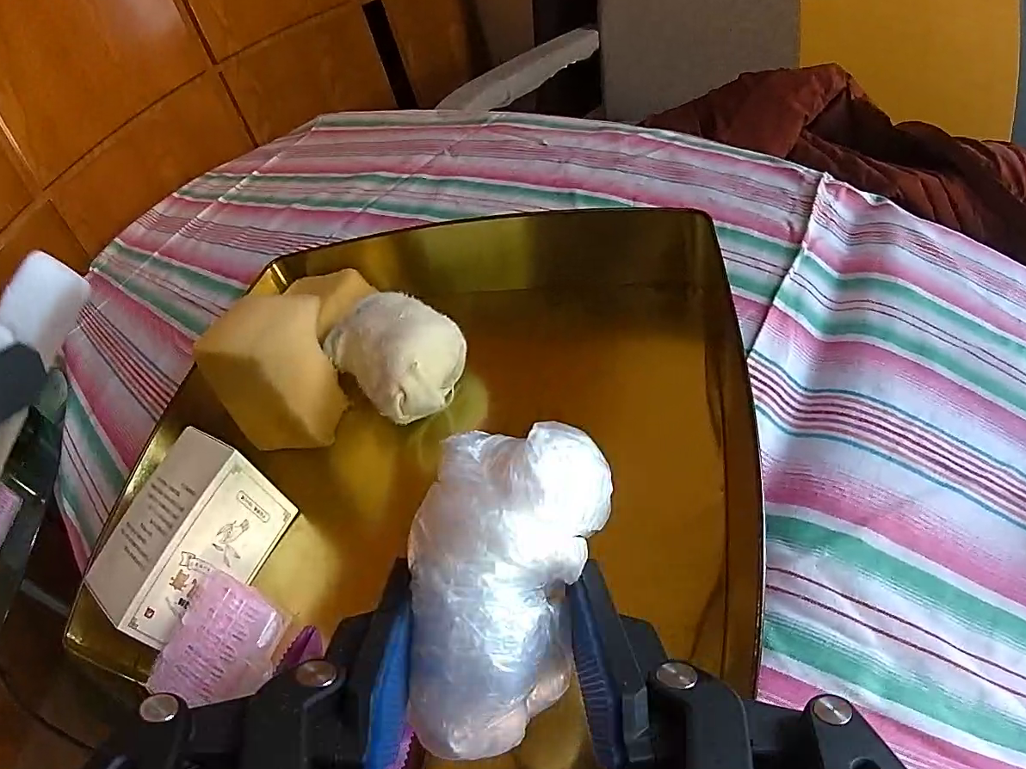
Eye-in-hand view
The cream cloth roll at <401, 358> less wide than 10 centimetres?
yep
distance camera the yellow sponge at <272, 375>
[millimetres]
about 229 millimetres
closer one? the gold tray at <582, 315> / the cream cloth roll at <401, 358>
the cream cloth roll
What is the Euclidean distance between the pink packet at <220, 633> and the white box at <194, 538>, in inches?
about 1.7 inches
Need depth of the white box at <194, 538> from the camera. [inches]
about 7.7 inches
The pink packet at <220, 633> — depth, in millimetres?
about 178 millimetres
